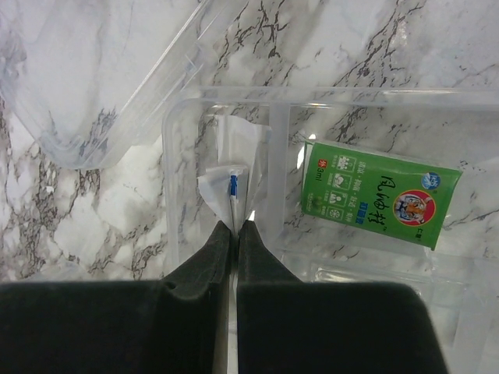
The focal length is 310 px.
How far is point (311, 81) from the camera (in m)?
0.14
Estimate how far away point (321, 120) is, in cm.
14.7
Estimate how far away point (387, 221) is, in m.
0.12
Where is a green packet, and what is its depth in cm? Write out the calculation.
Position in the image: (373, 191)
Opposite edges: (304, 178), (446, 210)
Apparent size = √((446 − 304)² + (210 − 178)²) = 146 px
Actual size ≈ 5.6 cm
Distance = focal length × actual size / apparent size = 310 × 5.6 / 146 = 11.9 cm
